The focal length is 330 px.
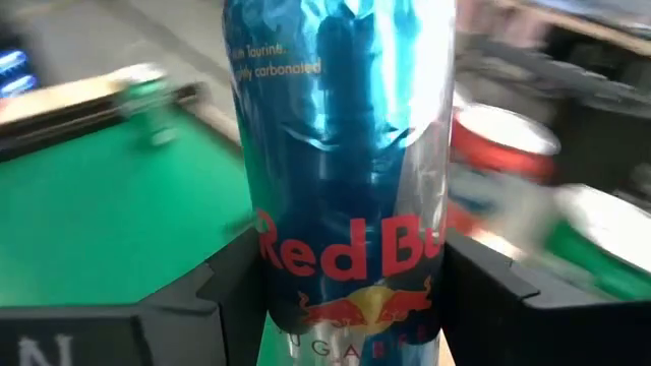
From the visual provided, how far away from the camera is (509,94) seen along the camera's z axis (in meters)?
2.539

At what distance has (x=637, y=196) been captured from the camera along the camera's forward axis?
7.005 feet

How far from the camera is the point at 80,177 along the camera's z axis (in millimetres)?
487

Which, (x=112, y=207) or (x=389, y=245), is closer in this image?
(x=389, y=245)

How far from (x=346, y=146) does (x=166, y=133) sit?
0.556m

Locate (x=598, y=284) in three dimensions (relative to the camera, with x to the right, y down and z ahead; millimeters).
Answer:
(138, 52, 165)

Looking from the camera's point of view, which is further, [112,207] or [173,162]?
[173,162]

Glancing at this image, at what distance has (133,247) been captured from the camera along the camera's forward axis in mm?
417

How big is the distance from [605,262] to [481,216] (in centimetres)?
9.5

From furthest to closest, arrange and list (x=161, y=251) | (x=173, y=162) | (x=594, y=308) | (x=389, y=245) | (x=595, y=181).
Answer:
(x=595, y=181) → (x=173, y=162) → (x=161, y=251) → (x=389, y=245) → (x=594, y=308)

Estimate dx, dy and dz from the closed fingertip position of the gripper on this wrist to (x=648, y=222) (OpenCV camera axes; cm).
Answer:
(16.4, 0.4, 6.7)

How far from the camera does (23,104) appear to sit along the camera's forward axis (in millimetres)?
588

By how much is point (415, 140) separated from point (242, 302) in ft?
0.161

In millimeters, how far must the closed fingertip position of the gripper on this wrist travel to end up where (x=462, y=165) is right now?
160

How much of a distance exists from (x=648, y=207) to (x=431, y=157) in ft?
9.309

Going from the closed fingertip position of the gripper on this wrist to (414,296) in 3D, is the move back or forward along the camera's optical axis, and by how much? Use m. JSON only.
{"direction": "back", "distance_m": 0.033}

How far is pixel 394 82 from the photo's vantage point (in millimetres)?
62

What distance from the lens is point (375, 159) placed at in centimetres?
6.5

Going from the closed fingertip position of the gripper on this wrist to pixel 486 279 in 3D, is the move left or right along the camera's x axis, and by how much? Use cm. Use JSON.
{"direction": "right", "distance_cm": 2.4}

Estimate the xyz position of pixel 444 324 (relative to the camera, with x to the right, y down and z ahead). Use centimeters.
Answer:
(3.2, 3.9, 8.9)

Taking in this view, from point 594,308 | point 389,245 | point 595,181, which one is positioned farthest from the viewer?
point 595,181

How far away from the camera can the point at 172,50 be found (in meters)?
2.511

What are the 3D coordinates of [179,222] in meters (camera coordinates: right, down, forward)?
(-0.200, 0.058, 0.457)

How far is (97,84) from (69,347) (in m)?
0.795

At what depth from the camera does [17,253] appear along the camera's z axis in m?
0.387

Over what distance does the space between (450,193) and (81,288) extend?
40.3cm
